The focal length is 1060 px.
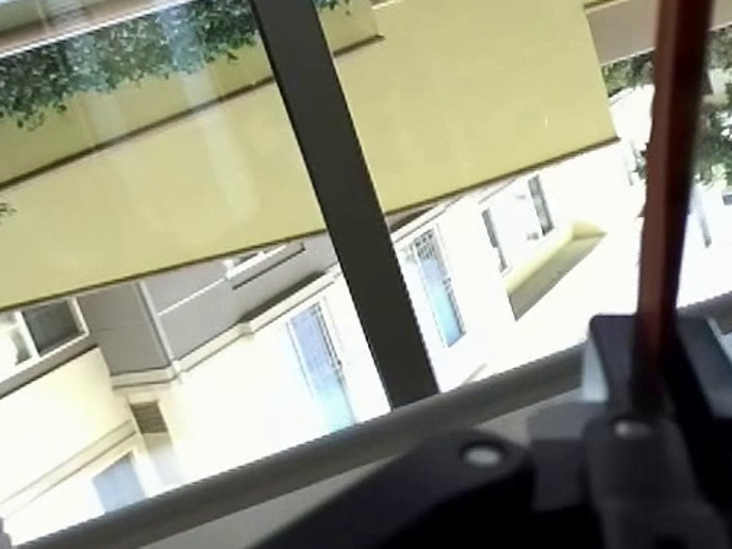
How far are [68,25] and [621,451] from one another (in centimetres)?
93.1

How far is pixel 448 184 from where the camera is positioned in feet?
3.358

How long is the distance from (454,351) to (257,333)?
192mm

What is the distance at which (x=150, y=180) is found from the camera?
3.312 ft

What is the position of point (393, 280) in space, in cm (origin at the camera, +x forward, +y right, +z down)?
(96.2, 2.6, 0.5)

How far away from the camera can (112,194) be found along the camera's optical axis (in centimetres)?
101.2

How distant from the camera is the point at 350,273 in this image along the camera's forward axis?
3.160 feet

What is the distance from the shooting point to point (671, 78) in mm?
129

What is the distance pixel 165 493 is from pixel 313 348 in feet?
0.643

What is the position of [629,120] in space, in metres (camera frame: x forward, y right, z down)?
(1.049, 0.265, -0.155)

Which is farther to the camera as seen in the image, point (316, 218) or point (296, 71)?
point (316, 218)

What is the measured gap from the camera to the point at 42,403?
41.46 inches

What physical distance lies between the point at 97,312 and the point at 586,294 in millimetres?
477

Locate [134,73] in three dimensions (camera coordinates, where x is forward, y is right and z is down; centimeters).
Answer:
(98.5, -20.8, -18.3)

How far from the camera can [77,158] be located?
3.288 feet

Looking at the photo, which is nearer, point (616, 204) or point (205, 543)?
point (205, 543)

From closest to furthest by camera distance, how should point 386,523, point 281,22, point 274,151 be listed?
1. point 386,523
2. point 281,22
3. point 274,151

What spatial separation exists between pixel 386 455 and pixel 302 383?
0.438ft

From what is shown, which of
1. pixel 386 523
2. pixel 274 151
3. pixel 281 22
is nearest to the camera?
pixel 386 523

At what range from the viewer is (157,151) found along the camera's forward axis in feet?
3.293

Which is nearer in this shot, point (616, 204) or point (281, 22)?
point (281, 22)

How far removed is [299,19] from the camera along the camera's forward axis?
0.908 metres

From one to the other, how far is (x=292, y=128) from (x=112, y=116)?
0.577 feet
